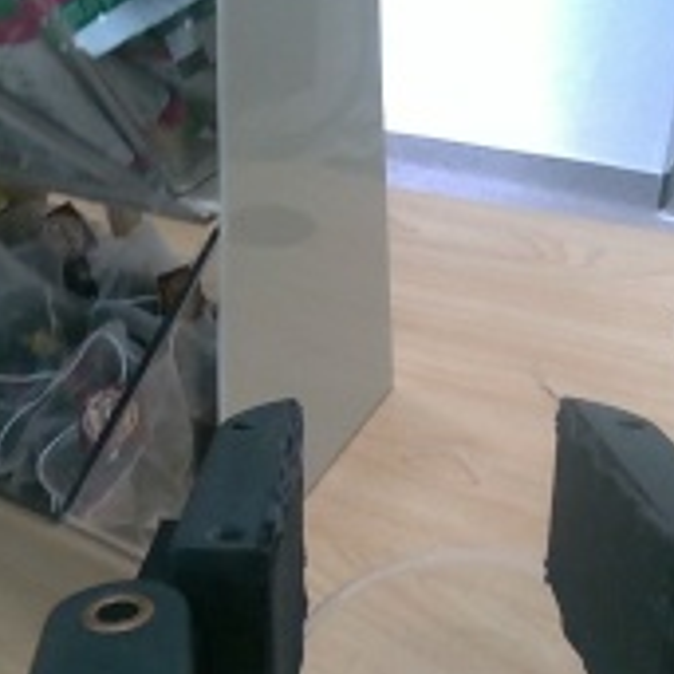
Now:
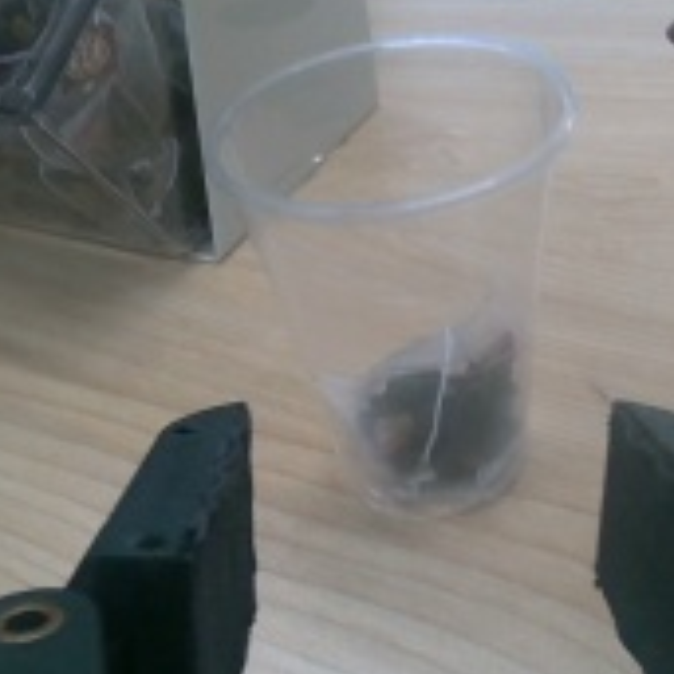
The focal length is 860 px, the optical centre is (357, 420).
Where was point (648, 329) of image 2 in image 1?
out of view
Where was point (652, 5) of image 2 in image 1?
[662, 292]
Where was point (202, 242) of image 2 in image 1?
hidden
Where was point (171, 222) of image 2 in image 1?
hidden
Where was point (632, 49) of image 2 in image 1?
[646, 348]
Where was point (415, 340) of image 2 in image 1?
out of view
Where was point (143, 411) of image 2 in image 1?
out of view
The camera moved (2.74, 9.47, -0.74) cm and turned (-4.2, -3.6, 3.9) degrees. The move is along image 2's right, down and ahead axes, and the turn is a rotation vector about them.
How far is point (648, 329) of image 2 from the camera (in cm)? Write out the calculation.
In image 1: out of view, so can't triangulate
Depth by eye ≈ 24.6 cm
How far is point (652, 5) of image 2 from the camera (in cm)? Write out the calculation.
In image 1: (662, 292)
Lens distortion: small
With the camera's turn undone = (662, 292) rotated by (4.2, 3.6, -3.9) degrees = (717, 199)
Parallax in y = 199 - 5 = 194 px
Pixels from centre = 199 - 420 = -221 px
Depth = (focal length * move down - pixels from centre * move ahead) / parallax = (860 * 9.47 - (-221) * (-0.74)) / 194 = (8144.2 - 163.54) / 194 = 7980.66 / 194 = 41.1 cm
